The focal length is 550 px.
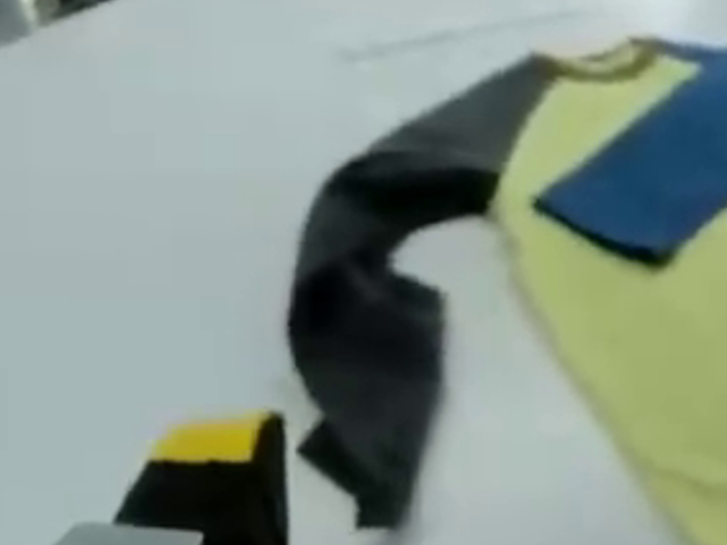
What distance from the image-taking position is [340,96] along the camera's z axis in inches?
18.09

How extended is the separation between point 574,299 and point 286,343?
0.151 m

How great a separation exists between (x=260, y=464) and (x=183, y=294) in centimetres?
24.8

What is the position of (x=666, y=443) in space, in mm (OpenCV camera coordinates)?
(122, 78, 199)

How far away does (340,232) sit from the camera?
286 mm

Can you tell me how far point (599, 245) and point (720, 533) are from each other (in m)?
0.171

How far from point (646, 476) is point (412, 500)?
97 mm

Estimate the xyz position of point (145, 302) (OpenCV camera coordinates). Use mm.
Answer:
(-142, 22, 329)

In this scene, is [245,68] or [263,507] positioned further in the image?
[245,68]

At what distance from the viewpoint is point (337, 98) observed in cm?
45.7

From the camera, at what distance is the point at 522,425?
226mm

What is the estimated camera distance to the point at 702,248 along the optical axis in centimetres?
26.5

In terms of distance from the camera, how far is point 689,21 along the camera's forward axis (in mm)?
479

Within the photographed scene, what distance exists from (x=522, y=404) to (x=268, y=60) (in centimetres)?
45.5

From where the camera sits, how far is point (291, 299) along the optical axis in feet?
0.859

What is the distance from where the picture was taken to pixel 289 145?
0.418 meters

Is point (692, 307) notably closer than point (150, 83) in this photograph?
Yes

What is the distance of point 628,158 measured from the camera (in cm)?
32.4

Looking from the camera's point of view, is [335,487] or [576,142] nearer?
[335,487]

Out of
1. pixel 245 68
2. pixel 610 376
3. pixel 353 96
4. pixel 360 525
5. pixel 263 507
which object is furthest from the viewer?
pixel 245 68

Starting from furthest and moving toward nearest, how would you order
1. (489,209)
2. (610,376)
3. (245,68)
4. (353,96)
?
(245,68) → (353,96) → (489,209) → (610,376)

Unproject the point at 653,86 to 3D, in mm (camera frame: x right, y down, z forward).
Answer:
(236, -155, 387)

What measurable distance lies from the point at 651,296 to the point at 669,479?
0.102m
